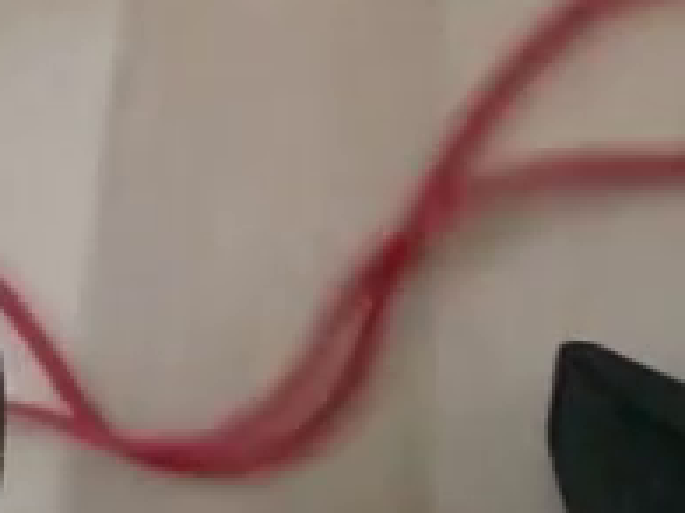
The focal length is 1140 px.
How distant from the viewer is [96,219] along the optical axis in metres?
0.148

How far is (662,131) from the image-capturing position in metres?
0.123

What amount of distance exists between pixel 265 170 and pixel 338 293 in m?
0.020

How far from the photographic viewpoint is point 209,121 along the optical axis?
146mm

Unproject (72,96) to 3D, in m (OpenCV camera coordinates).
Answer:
(-0.039, -0.023, 0.157)

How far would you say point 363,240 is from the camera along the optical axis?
0.432ft

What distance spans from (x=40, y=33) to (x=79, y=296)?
0.145 feet

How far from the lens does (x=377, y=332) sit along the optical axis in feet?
0.419

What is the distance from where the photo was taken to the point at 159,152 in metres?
0.147

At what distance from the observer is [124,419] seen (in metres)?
0.136

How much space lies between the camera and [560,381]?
0.109 m

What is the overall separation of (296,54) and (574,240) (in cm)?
4.4

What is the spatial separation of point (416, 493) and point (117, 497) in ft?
0.120

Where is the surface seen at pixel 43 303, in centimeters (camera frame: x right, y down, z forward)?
(-4.0, 0.6, 14.7)

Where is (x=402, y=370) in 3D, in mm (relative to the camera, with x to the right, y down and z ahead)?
(6, 12, 125)

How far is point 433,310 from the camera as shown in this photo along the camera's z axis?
126 millimetres

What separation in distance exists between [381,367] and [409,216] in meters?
0.017

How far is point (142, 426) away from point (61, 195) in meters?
0.036
